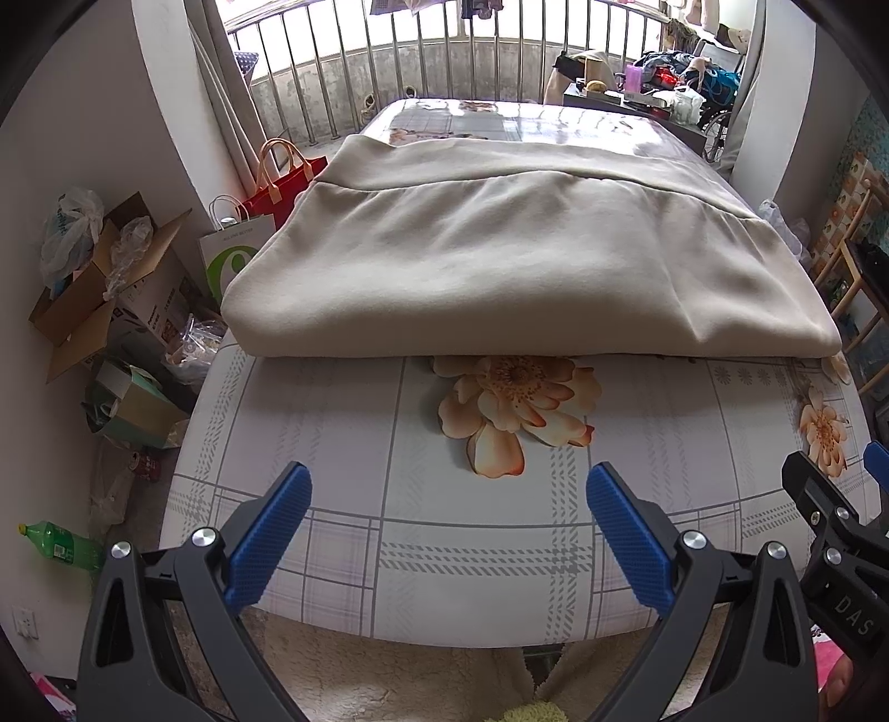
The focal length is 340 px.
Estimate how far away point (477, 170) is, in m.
0.235
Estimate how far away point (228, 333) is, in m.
0.222
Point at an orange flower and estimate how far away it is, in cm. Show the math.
Position in the image: (498, 397)
Opposite edges: (439, 417), (583, 416)
Size in the image = sqrt((583 - 439)^2 + (417 - 416)^2) = 144 px
True size ≈ 7.6 cm
Depth = focal length * true size / size in the image = 340 * 7.6 / 144 = 17.9 cm
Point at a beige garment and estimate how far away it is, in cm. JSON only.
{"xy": [464, 244], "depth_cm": 20.4}
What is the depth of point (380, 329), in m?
0.175
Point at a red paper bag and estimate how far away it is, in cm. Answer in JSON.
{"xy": [273, 199], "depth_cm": 85.1}
